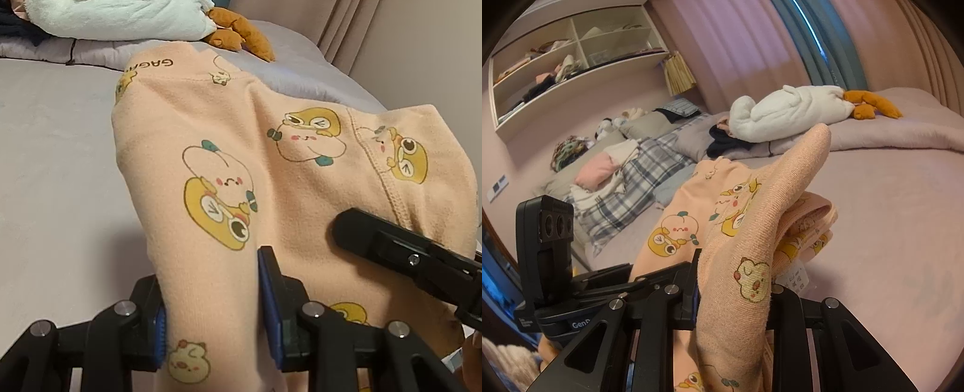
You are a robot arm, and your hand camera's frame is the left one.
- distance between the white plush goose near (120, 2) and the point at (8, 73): 28.6 centimeters
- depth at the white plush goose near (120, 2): 45.6 centimeters
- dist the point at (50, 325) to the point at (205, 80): 12.8 centimeters
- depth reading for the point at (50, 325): 6.4 centimeters
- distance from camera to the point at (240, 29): 73.9 centimeters
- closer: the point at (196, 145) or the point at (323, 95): The point at (196, 145)
